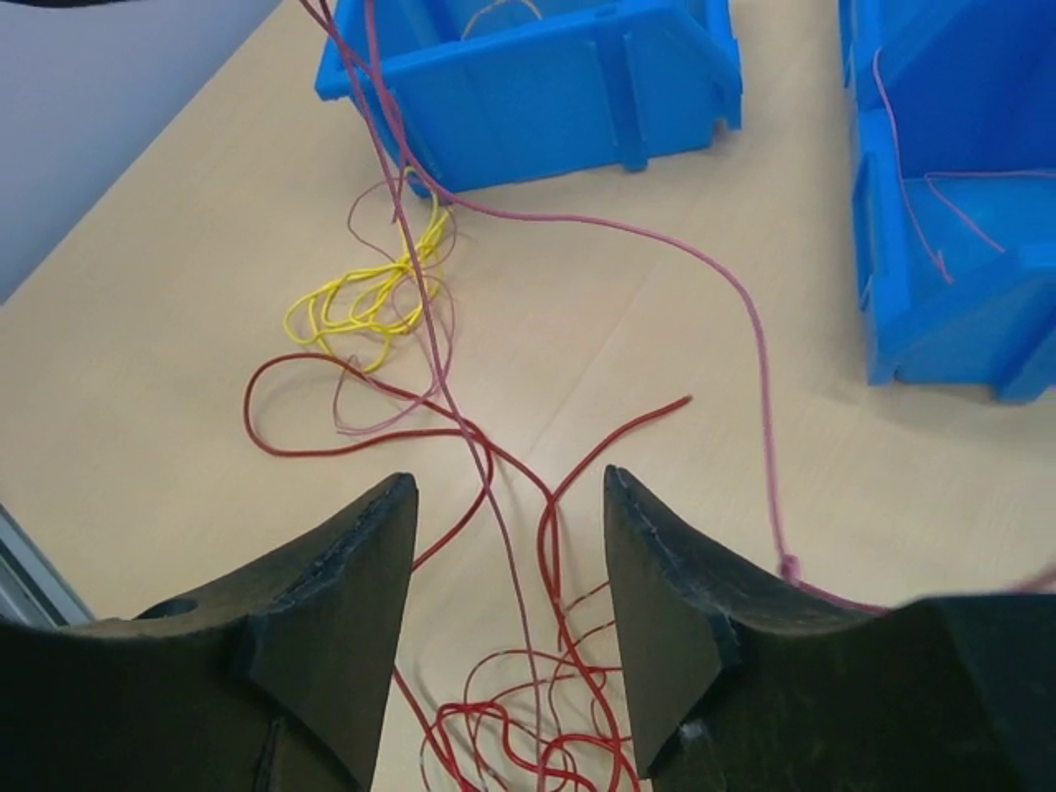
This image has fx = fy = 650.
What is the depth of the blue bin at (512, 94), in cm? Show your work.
Actual span ~ 19.8 cm
Edges: (395, 95), (740, 95)
Span in the image = 740 - 395 = 345 px
Distance = focal length * actual span / span in the image = 650 * 19.8 / 345 = 37.3 cm
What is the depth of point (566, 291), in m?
0.40
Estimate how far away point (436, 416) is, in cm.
38.8
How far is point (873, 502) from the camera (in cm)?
30.3
